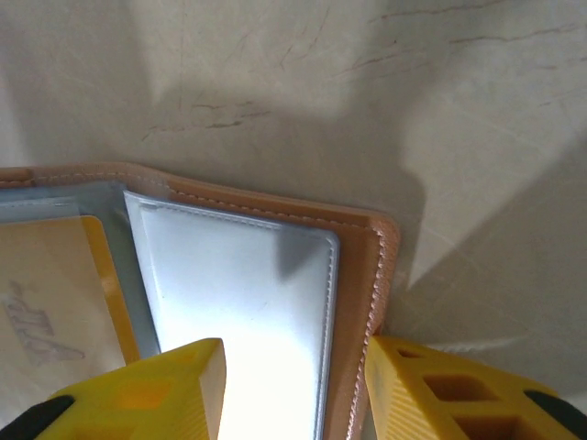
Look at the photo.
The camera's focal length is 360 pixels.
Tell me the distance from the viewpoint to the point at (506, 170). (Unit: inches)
Somewhere near 2.5 inches.

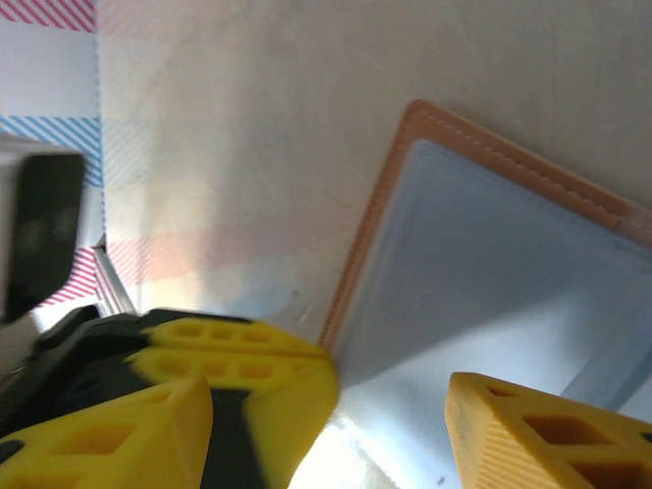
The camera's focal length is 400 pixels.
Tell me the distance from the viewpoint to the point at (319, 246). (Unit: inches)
Somewhere near 6.5 inches.

